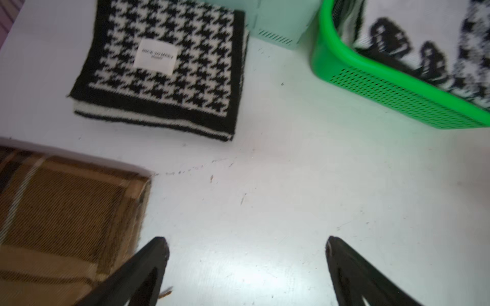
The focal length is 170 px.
How far apart are the fingertips and the cloth at [191, 100]?
(a) 0.190 metres
(b) 0.304 metres
=> (a) 0.190 metres
